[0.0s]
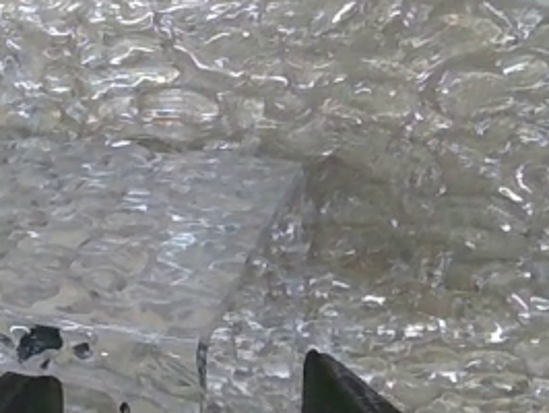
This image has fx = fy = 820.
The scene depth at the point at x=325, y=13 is 0.175 metres.
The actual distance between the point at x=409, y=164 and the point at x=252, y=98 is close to 0.037 metres.
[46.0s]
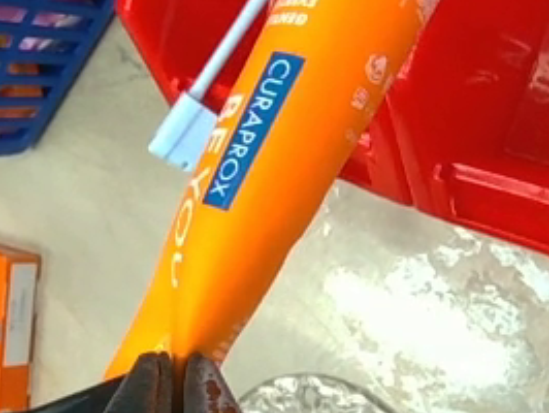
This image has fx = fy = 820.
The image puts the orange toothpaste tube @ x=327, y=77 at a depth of 0.150 metres.
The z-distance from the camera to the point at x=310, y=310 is 0.347 metres.
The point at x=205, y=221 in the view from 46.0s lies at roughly 0.146 metres from the camera.
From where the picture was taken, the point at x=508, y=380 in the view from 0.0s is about 0.195 metres away.
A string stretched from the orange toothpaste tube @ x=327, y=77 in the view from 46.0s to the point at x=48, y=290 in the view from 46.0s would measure 0.342 metres.
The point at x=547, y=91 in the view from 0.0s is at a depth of 0.171 metres.
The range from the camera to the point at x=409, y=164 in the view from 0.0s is 0.182 metres.
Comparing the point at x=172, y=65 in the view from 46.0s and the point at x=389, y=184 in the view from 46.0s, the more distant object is the point at x=172, y=65 in the view from 46.0s.
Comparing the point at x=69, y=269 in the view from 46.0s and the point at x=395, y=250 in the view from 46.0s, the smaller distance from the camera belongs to the point at x=395, y=250 in the view from 46.0s.
